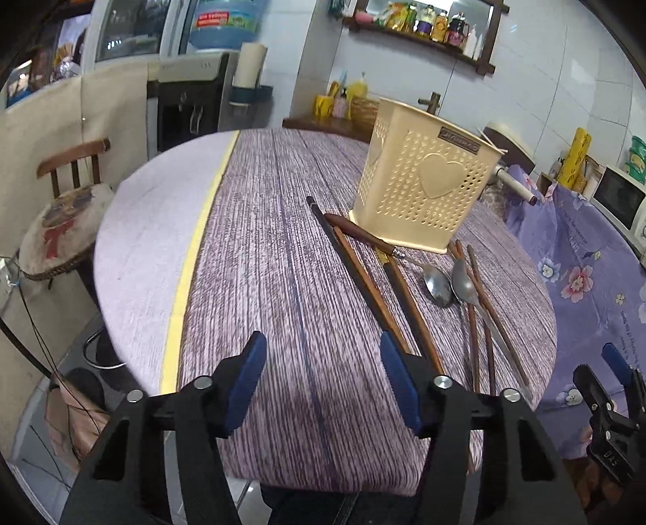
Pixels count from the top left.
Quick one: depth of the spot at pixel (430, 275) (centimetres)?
24.9

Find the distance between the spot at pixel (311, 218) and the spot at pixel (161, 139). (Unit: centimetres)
91.7

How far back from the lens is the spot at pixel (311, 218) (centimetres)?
28.7

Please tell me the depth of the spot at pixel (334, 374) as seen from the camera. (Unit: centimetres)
15.4

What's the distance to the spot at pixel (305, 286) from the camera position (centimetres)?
20.7

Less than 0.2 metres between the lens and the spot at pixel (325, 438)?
Yep

